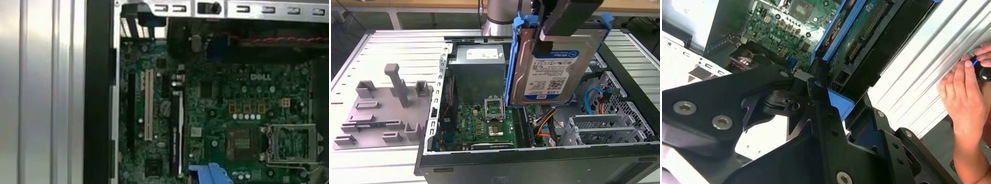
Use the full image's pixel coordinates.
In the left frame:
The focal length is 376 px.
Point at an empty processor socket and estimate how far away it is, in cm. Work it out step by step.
Position in the image: (292, 144)
Opposite edges: (268, 144), (316, 144)
Apparent size = 316 - 268 = 48 px
Physical size ~ 5.8 cm
Distance from the camera = focal length * physical size / apparent size = 376 * 5.8 / 48 = 45.4 cm
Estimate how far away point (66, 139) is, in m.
0.470
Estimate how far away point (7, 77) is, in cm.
46.6
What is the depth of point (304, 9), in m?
0.319
